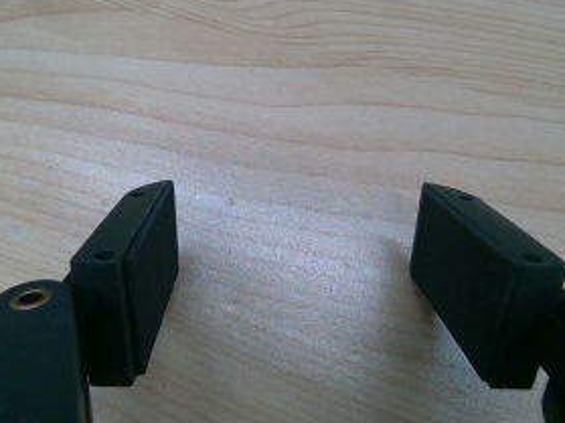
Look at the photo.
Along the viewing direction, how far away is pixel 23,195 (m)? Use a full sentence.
Seen from the camera, pixel 23,195 lies at a depth of 0.114 m.
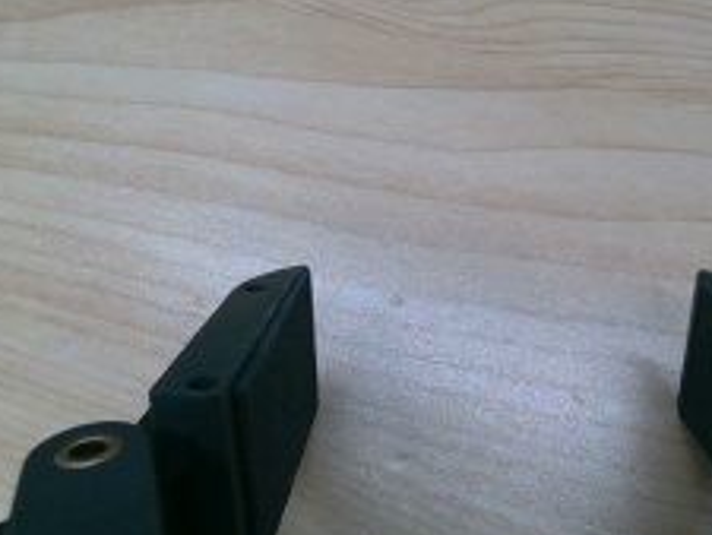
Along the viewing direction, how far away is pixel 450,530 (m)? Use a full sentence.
Seen from the camera, pixel 450,530 lies at a depth of 0.099 m.
